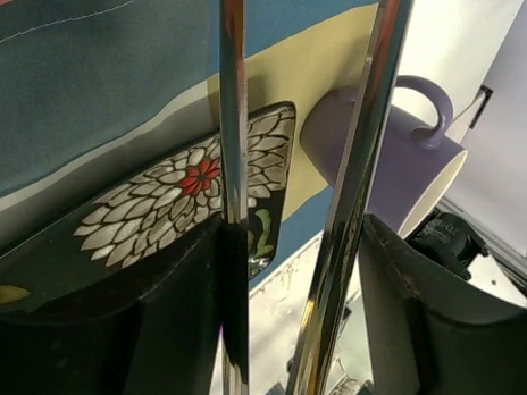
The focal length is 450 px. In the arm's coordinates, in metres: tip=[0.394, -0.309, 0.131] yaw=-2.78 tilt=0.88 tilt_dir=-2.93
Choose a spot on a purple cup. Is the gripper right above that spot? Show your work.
Purple cup: at (421, 161)
Spot straight below the gripper: (130, 88)
Gap right in the image ≈ 0.118 m
Gap up in the image ≈ -0.101 m
Image right, in the arm's axes = (cos(yaw), sin(yaw)) = (cos(-2.78), sin(-2.78)) = (-0.935, -0.354)
Image up, in the arm's axes = (-sin(yaw), cos(yaw)) = (0.354, -0.935)
Move = gap right · image right + gap up · image up = 0.118 · (-0.935, -0.354) + (-0.101) · (0.354, -0.935) = (-0.146, 0.053) m
Goal = tip + move = (0.394, -0.309) + (-0.146, 0.053) = (0.248, -0.256) m
Length of the move = √((-0.146)² + 0.053²) = 0.155 m
Lined up (within 0.02 m)? 0.155 ≥ 0.02, so no
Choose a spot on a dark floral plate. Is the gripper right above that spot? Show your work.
Dark floral plate: at (143, 212)
Spot straight below the gripper: (130, 88)
Gap right in the image ≈ -0.023 m, after correcting for the viewing angle (in raw pixels, the point is right of the landing spot)
Gap up in the image ≈ -0.077 m
Image right, in the arm's axes = (cos(yaw), sin(yaw)) = (cos(-2.78), sin(-2.78)) = (-0.935, -0.354)
Image up, in the arm's axes = (-sin(yaw), cos(yaw)) = (0.354, -0.935)
Move = gap right · image right + gap up · image up = -0.023 · (-0.935, -0.354) + (-0.077) · (0.354, -0.935) = (-0.006, 0.080) m
Goal = tip + move = (0.394, -0.309) + (-0.006, 0.080) = (0.388, -0.229) m
Length of the move = √((-0.006)² + 0.080²) = 0.080 m
Lined up (within 0.02 m)? 0.080 ≥ 0.02, so no
